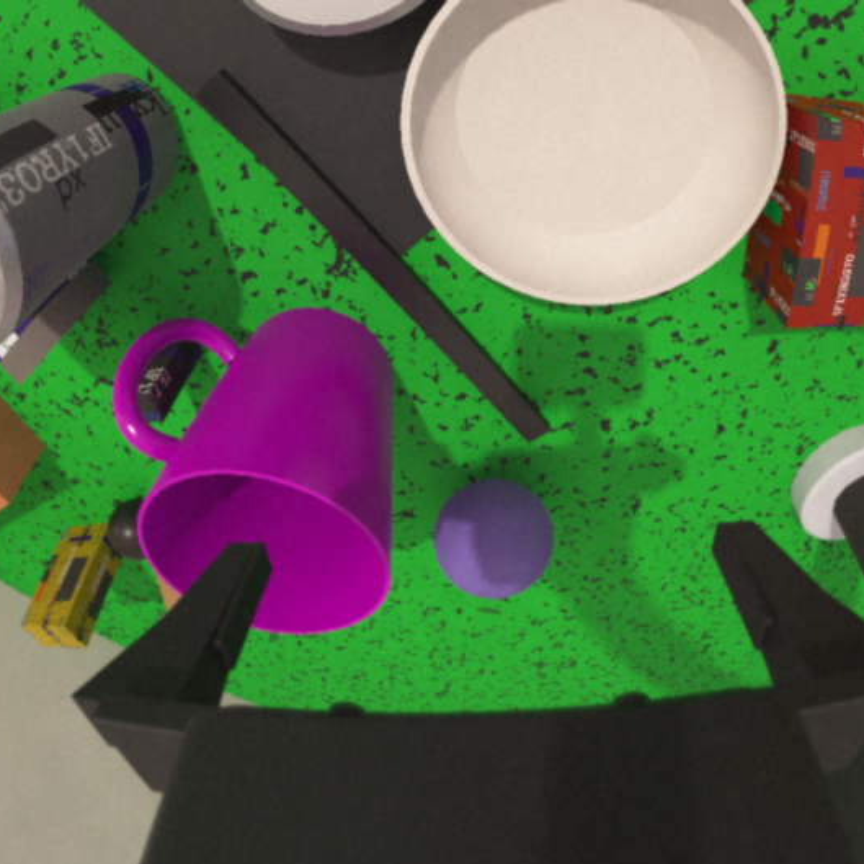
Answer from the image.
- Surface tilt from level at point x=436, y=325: 0°
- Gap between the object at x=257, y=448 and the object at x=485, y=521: 50 mm
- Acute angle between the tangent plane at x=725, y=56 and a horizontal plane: 49°
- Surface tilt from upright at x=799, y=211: 2°
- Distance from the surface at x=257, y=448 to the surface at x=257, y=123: 129 mm
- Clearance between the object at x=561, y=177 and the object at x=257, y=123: 33 mm
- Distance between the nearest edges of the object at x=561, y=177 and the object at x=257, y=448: 66 mm
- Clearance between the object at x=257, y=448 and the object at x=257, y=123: 23 mm
